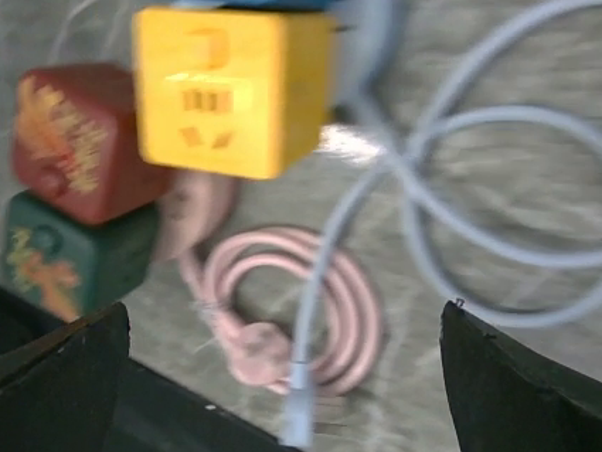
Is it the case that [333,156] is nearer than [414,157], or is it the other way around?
[414,157]

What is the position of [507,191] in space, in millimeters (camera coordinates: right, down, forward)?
(99, -16, 266)

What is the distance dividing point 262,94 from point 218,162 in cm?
3.3

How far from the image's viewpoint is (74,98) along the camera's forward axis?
234 mm

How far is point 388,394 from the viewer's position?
1.077ft

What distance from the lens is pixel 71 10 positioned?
323mm

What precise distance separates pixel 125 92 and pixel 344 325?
0.172m

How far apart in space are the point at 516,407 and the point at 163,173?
22.1 centimetres

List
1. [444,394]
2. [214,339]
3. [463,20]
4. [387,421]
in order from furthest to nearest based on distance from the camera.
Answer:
[214,339], [387,421], [444,394], [463,20]

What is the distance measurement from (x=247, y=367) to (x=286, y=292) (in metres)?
0.050

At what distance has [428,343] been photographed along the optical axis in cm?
30.8

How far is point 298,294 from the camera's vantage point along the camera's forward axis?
1.080 ft

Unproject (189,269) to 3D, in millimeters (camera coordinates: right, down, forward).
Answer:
(-67, 27, 334)

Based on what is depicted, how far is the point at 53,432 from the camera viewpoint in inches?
4.13

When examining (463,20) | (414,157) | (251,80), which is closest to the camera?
(251,80)

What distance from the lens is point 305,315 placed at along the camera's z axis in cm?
30.2

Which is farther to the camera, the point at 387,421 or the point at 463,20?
the point at 387,421

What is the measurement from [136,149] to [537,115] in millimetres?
179

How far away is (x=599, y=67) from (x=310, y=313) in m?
0.180

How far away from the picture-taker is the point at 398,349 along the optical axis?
1.036 ft

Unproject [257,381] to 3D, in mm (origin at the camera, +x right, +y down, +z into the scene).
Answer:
(-26, 91, 323)

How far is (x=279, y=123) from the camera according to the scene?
203mm

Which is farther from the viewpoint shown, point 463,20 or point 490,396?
point 463,20
